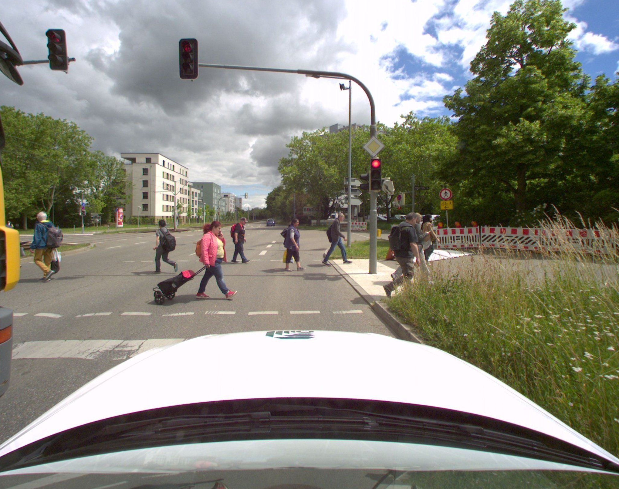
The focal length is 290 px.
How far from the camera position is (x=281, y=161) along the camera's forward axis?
139ft

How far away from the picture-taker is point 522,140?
41.1ft

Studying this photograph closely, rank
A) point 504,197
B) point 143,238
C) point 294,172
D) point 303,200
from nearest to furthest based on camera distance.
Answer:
point 504,197 → point 143,238 → point 294,172 → point 303,200

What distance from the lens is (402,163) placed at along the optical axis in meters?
35.1

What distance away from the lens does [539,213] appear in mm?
14495

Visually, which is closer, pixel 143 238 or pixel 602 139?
pixel 602 139

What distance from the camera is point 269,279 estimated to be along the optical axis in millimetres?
7610

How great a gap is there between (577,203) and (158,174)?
7572cm

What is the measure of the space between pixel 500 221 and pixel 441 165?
478cm

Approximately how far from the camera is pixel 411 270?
4673 mm

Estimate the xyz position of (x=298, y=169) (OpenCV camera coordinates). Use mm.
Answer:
(-1768, -11106, 43436)

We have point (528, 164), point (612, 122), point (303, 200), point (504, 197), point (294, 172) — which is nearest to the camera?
point (612, 122)

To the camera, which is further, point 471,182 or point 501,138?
point 471,182

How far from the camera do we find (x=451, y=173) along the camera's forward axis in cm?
1590

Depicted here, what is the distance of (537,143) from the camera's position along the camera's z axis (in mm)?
12618

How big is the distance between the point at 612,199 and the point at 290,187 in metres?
32.4

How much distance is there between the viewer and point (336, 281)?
744 centimetres

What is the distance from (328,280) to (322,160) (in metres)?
36.3

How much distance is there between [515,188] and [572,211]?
2596 millimetres

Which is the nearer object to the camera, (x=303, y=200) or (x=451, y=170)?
(x=451, y=170)

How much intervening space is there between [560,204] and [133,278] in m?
21.4

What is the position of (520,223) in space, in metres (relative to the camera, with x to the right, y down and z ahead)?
(10.24, -1.07, 15.31)

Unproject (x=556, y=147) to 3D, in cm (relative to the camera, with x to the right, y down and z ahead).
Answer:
(1036, -407, 1306)
